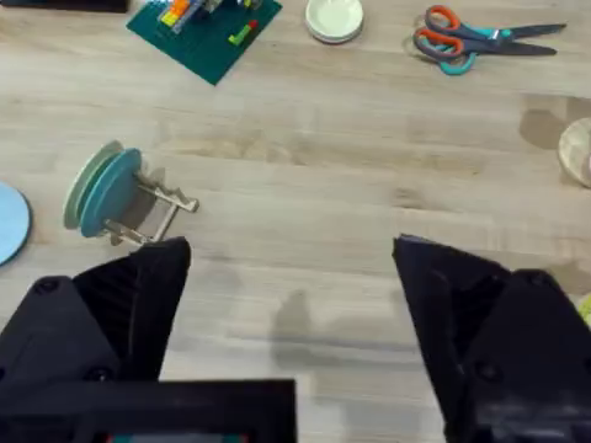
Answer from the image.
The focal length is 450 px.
(1) Let me check the distance from the surface at column 559, row 169 to the surface at column 313, row 119. No need to be exact. Answer in a sentence.
Solution: The distance separating the surface at column 559, row 169 and the surface at column 313, row 119 is roughly 332 mm.
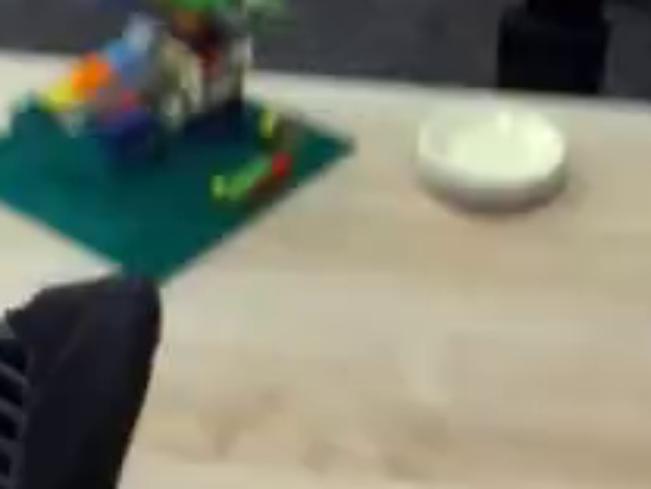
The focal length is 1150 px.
(2) Let me check the distance from the surface at column 317, row 51 to the surface at column 352, row 51. No need to be exact. Answer in a sentence.
Solution: The distance separating the surface at column 317, row 51 and the surface at column 352, row 51 is roughly 80 mm.
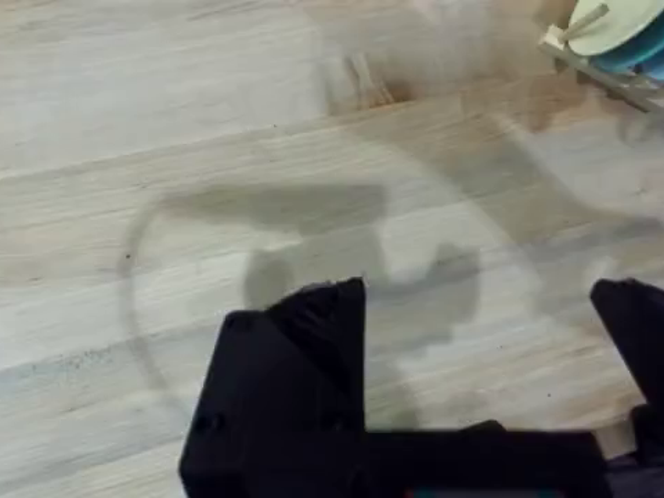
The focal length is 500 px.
(3) Let me check the distance from the surface at column 33, row 227 to the surface at column 115, row 119. No need to be exact. Answer in a sentence.
Solution: The distance separating the surface at column 33, row 227 and the surface at column 115, row 119 is roughly 101 mm.
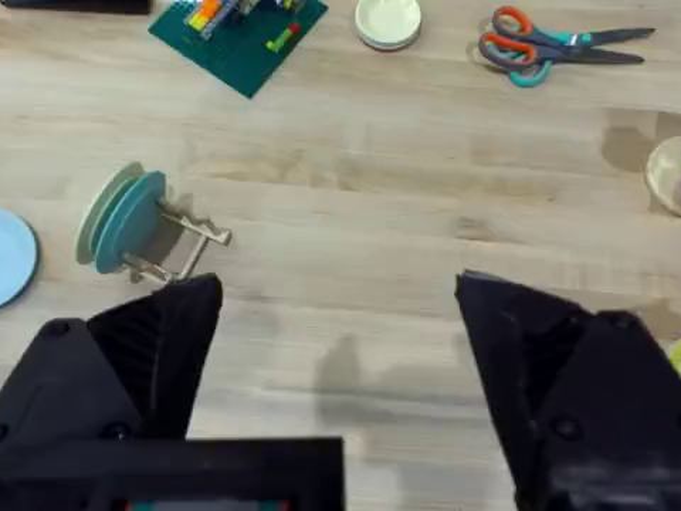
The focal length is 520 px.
(4) Let me check the distance from the surface at column 281, row 374 to the surface at column 376, row 459. No need to be exact. Answer in a sentence.
Solution: The distance separating the surface at column 281, row 374 and the surface at column 376, row 459 is roughly 128 mm.
